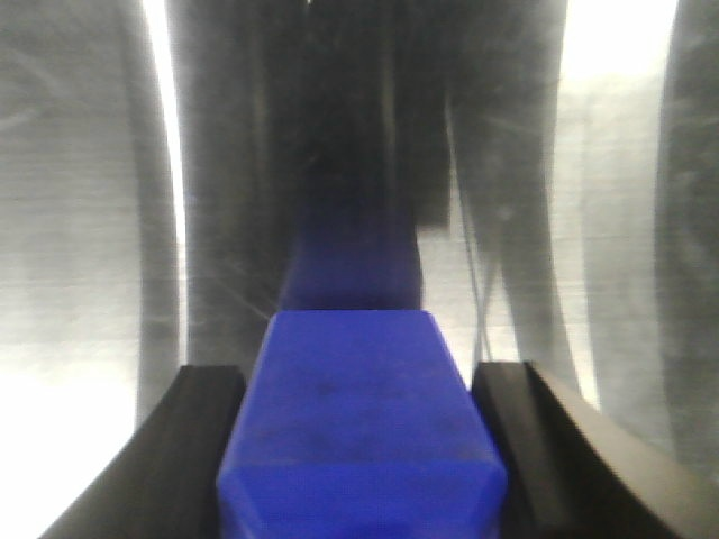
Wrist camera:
Input: Estimate how far from the lens the point at <275, 426> is. [centimeters] Digits only.
Output: 8.5
Input: Where along the depth axis is the point at <2, 480>, counting from the camera? [centimeters] Digits only.
Output: 17.0
Input: Give me the depth of the point at <498, 34>. [centimeters] Digits only.
Output: 14.2
Input: Work out how far the point at <691, 262> is from the camera's viewpoint. [centimeters] Digits only.
Output: 15.6
Input: How far into the scene is the point at <701, 238>, counting from the camera? [centimeters] Digits only.
Output: 15.4
Input: Along the viewing direction, how far away is the point at <56, 175>? [centimeters] Digits only.
Output: 14.9
Input: Range to the point at <677, 384>? [centimeters] Digits only.
Output: 16.4
Input: How far apart are the point at <677, 384> and the point at <2, 480> in real space, point to point? [centimeters] Digits only.
Output: 20.3
